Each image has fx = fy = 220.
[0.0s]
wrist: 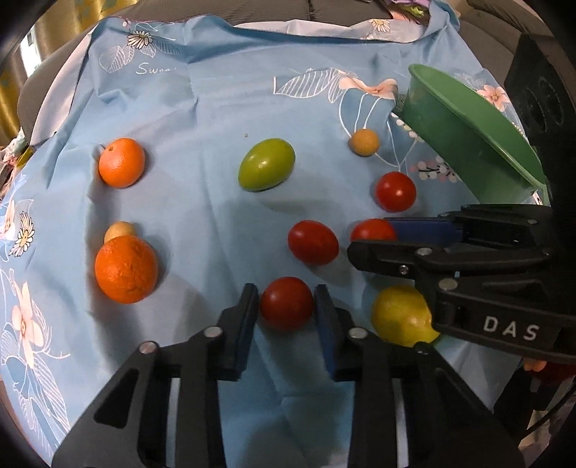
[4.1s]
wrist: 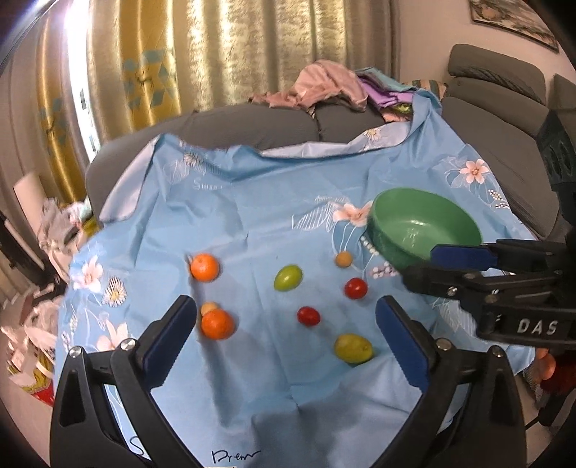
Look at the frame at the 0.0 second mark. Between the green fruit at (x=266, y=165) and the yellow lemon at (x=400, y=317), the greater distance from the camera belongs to the green fruit.
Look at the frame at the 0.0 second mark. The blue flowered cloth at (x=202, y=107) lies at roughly 17.7 centimetres from the camera.
